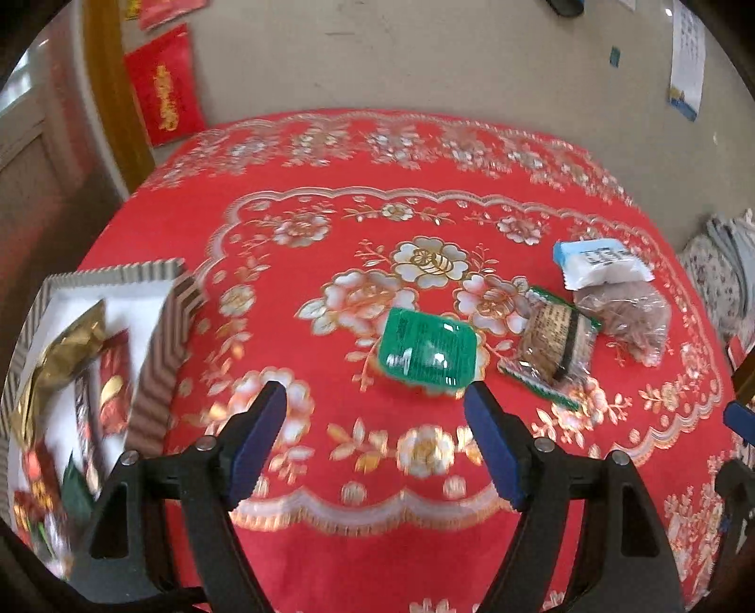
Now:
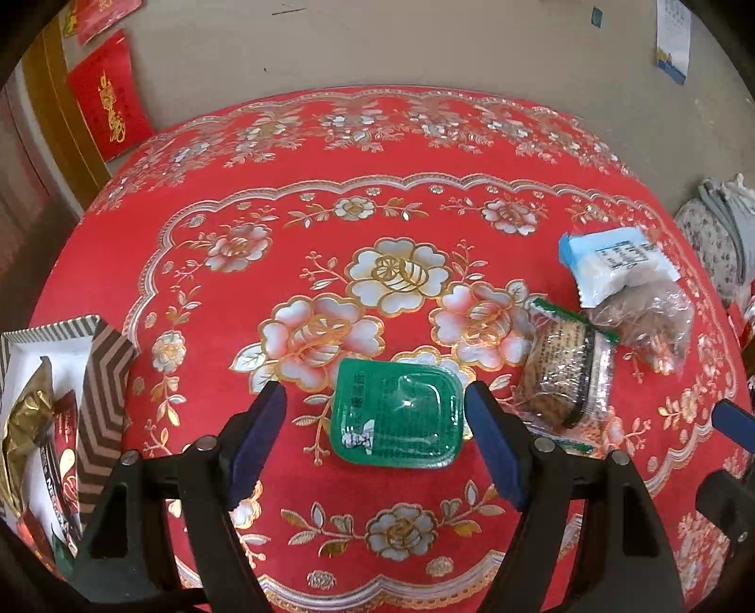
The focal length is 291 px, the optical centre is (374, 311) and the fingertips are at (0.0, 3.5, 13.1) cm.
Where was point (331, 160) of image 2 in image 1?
[378, 172]
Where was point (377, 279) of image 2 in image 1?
[414, 264]
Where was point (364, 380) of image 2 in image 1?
[407, 322]
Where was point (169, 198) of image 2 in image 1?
[231, 185]
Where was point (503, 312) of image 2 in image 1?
[508, 297]
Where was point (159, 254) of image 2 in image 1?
[226, 228]
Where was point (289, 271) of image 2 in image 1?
[346, 251]
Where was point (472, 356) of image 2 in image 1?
[483, 324]
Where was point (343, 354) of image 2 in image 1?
[387, 312]
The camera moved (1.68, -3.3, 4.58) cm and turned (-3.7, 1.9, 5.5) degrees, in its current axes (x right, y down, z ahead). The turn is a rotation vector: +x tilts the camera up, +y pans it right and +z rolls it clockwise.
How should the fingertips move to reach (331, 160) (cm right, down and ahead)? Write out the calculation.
Same point in image 1: (378, 172)
Lens distortion: too large to triangulate
Estimated depth ≈ 23.1 cm
Right of the camera ≈ -3.8 cm
Down from the camera ≈ -13.4 cm
Offset = (right, down, depth) - fingertips = (-3.8, -13.4, 23.1) - (0.0, 3.5, 13.1) = (-3.8, -16.9, 10.0) cm
Between the fingers? no
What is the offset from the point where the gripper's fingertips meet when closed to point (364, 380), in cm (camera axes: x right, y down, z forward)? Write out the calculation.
Same point in image 1: (407, 322)
Lens distortion: small
Corrected for the turn = (407, 322) rotated by (3.7, -1.9, -5.5) degrees = (397, 300)
Parallax in y = 300 - 380 = -80 px
Pixels from centre = 300 - 311 = -11 px
Depth = (focal length · move down - pixels from centre · move ahead) / parallax = (291 · (-3.3) - (-11) · 4.58) / (-80) = (-960.3 - (-50.38)) / (-80) = -909.92 / (-80) = 11.4 cm
Right of the camera = (x - centre x) · depth / focal length = (364 - 374) · 11.4 / 291 = -0.4 cm
Down from the camera = (y - centre y) · depth / focal length = (380 - 311) · 11.4 / 291 = 2.7 cm
Offset = (right, down, depth) - fingertips = (-0.4, 2.7, 11.4) - (0.0, 3.5, 13.1) = (-0.4, -0.8, -1.7) cm
Between the fingers? maybe
